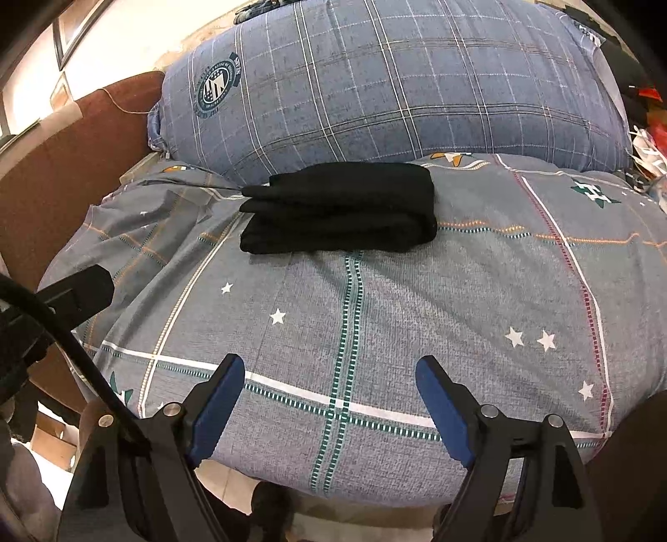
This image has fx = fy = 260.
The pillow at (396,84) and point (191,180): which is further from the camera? point (191,180)
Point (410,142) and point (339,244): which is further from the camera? point (410,142)
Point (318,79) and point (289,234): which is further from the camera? point (318,79)
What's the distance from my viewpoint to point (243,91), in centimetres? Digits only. 42.6
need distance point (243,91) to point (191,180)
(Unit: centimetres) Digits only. 24.1
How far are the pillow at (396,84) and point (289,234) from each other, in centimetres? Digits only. 38.6
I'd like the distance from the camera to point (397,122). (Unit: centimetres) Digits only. 40.8
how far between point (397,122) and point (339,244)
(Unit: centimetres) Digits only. 33.6
